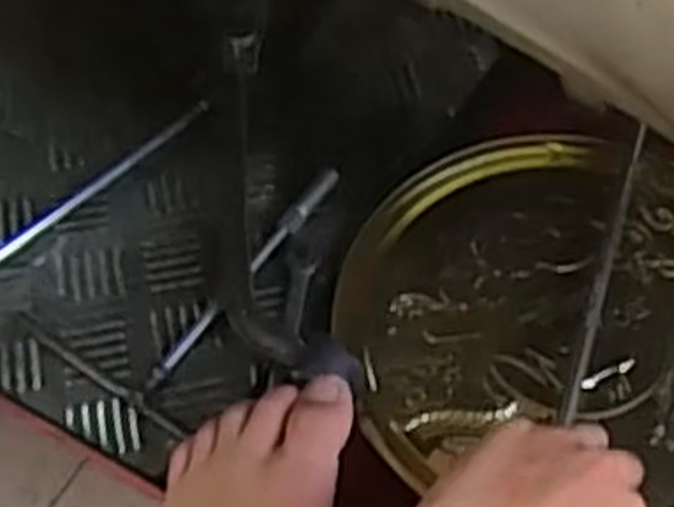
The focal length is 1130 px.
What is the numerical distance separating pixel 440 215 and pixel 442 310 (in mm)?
68

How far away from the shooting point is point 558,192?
67.2 centimetres

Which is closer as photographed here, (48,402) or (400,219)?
(48,402)

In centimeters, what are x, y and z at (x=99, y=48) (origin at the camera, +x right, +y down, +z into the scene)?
(-15.3, -13.2, 75.0)

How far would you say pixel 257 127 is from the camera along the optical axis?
0.71m

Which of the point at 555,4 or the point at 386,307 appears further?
the point at 386,307

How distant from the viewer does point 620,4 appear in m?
0.38

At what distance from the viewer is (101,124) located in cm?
73.3

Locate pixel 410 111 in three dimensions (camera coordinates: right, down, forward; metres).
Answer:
(0.048, -0.091, 0.727)

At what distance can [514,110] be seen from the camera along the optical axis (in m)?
0.73

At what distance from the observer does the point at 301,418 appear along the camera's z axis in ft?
1.74

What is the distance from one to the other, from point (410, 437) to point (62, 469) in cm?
43.6

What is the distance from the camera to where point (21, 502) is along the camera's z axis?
0.92m

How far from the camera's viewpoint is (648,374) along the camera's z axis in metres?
0.61

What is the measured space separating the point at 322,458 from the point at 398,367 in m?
0.10

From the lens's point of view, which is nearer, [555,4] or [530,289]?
[555,4]

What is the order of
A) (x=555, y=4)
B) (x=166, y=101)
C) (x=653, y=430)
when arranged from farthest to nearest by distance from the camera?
(x=166, y=101), (x=653, y=430), (x=555, y=4)

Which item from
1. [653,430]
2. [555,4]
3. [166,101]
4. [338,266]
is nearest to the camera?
[555,4]

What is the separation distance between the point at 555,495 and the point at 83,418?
0.27 metres

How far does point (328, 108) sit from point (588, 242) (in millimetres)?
191

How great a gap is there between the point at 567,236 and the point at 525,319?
59 mm

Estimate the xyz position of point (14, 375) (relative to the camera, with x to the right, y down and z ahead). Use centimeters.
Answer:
(-17.4, 6.7, 62.8)

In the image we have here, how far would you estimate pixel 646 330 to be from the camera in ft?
2.04
